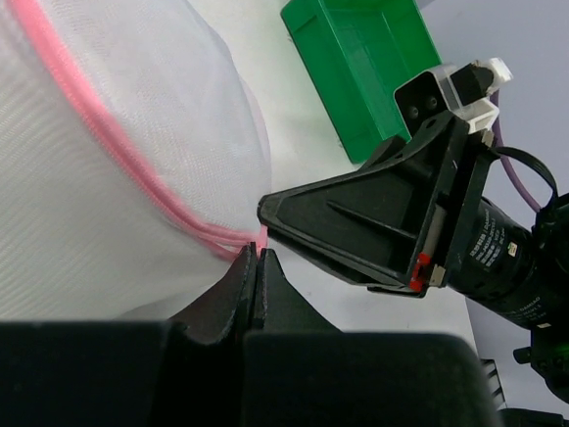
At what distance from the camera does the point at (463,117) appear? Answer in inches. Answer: 9 in
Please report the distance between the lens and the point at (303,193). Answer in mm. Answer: 189 mm
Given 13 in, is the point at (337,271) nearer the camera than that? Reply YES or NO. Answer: YES
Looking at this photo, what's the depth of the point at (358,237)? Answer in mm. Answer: 195 mm
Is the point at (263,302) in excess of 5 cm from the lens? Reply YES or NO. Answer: YES
